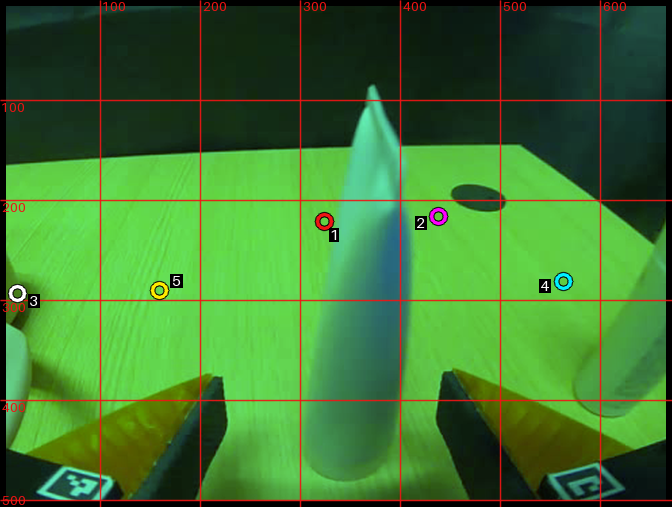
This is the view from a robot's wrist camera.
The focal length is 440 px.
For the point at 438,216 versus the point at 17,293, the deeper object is the point at 438,216.
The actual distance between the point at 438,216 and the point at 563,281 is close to 11.6 cm.
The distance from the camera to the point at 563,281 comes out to 26.7 cm.
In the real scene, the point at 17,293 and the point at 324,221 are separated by 22.5 cm, point to point.
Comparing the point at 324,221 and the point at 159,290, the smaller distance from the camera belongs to the point at 159,290.
